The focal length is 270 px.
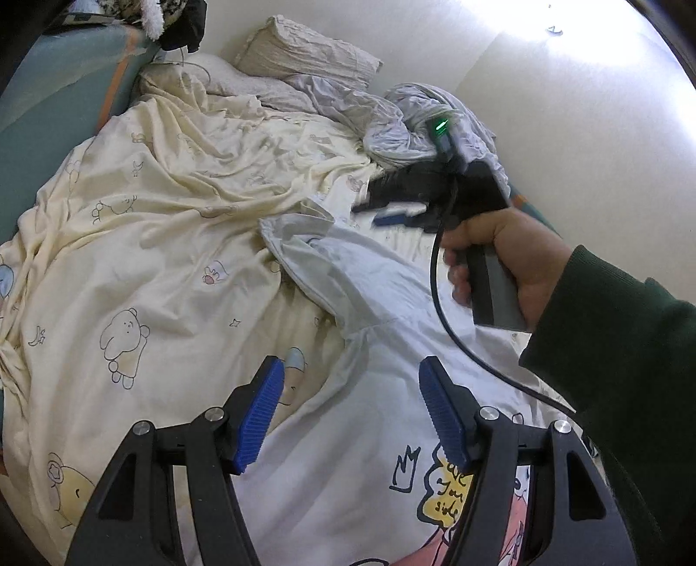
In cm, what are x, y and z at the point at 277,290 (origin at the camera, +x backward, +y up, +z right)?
(-26.6, 0.0, -7.2)

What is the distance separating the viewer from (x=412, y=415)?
0.241 metres

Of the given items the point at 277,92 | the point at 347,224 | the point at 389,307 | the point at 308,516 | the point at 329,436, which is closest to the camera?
the point at 308,516

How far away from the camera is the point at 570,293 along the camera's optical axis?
0.347ft

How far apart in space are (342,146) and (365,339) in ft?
2.141

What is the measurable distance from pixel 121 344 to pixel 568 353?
0.919 ft

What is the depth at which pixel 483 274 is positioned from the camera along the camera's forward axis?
172mm

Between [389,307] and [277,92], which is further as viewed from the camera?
[277,92]

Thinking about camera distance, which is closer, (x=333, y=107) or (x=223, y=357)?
(x=223, y=357)

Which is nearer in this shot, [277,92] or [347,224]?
[347,224]

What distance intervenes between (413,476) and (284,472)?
11.9 centimetres

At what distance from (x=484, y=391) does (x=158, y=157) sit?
53.9 centimetres

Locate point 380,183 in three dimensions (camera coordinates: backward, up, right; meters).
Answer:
(-0.232, 0.097, 0.029)

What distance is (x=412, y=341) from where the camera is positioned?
1.034 feet

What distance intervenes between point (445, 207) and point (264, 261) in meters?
0.187

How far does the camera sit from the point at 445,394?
85mm

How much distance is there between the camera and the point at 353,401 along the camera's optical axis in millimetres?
223

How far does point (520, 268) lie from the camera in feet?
0.498

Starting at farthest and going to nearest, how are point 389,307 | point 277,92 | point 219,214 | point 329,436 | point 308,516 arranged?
point 277,92, point 389,307, point 219,214, point 329,436, point 308,516

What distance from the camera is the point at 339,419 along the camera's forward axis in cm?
20.4

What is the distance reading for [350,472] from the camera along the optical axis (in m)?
0.176

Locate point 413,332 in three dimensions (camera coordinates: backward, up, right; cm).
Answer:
(-32.7, -5.4, 8.1)

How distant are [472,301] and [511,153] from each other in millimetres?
1373
